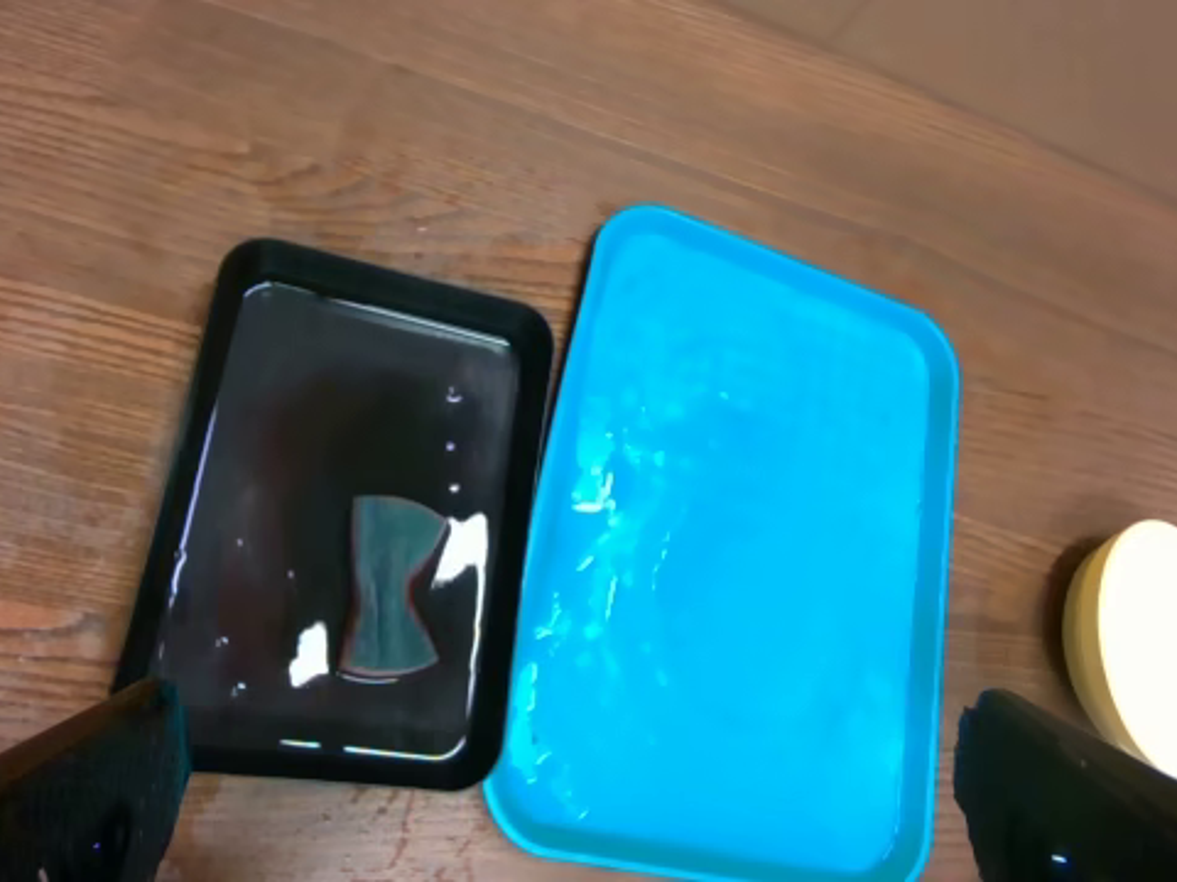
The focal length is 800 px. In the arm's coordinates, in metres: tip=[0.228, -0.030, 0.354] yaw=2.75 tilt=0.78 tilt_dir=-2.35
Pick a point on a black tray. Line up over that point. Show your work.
Black tray: pixel (371, 371)
Spot straight below the gripper: (328, 664)
Offset right in the picture ≈ 0.010 m
Offset up in the picture ≈ 0.165 m
Picture right, in the arm's axes = (cos(yaw), sin(yaw)) = (cos(2.75), sin(2.75)) = (-0.924, 0.382)
Picture up, in the arm's axes = (-sin(yaw), cos(yaw)) = (-0.382, -0.924)
Move = offset right * picture right + offset up * picture up = 0.010 * (-0.924, 0.382) + 0.165 * (-0.382, -0.924) = (-0.072, -0.149) m
Target = tip + move = (0.228, -0.030) + (-0.072, -0.149) = (0.156, -0.179) m
Length of the move = sqrt((-0.072)^2 + (-0.149)^2) = 0.165 m
Lined up to begin with (within 0.02 m)? 0.165 >= 0.02, so no
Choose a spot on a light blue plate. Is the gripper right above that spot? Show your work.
Light blue plate: pixel (722, 755)
Spot straight below the gripper: (328, 664)
Offset right in the picture ≈ 0.236 m
Offset up in the picture ≈ -0.053 m
Picture right, in the arm's axes = (cos(yaw), sin(yaw)) = (cos(2.75), sin(2.75)) = (-0.924, 0.382)
Picture up, in the arm's axes = (-sin(yaw), cos(yaw)) = (-0.382, -0.924)
Move = offset right * picture right + offset up * picture up = 0.236 * (-0.924, 0.382) + (-0.053) * (-0.382, -0.924) = (-0.198, 0.139) m
Target = tip + move = (0.228, -0.030) + (-0.198, 0.139) = (0.030, 0.109) m
Length of the move = sqrt((-0.198)^2 + 0.139^2) = 0.242 m
Lined up (within 0.02 m)? 0.242 >= 0.02, so no
